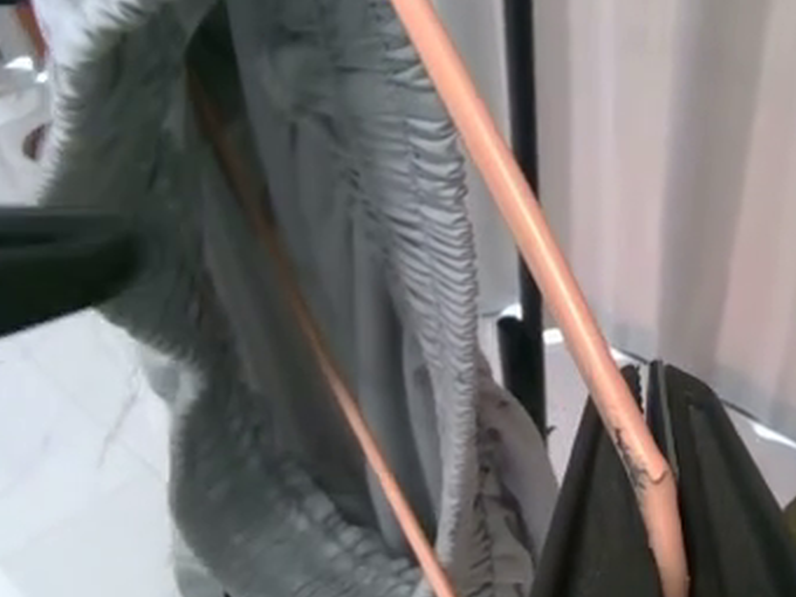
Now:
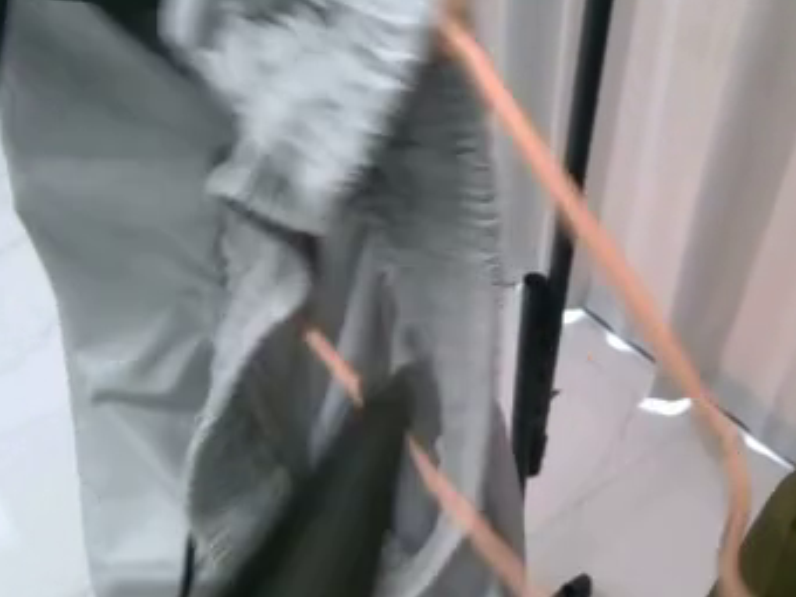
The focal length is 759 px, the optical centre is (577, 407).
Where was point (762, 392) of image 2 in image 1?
[762, 380]
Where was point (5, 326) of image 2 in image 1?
[12, 436]
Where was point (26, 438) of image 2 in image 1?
[49, 545]
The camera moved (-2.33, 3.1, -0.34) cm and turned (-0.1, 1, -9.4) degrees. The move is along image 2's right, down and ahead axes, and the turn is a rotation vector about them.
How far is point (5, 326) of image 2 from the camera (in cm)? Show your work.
Match in image 1: (12, 436)
Lens distortion: small
Corrected for the turn = (12, 436) rotated by (0.1, -1, 9.4) degrees = (-6, 340)
Disparity in y = 340 − 326 = 14 px
Pixels from centre = 340 − 407 = -67 px
Depth = (focal length × move down − pixels from centre × move ahead) / disparity = (759 × 3.1 − (-67) × (-0.34)) / 14 = (2352.9 − 22.78) / 14 = 2330.12 / 14 = 166.4 cm
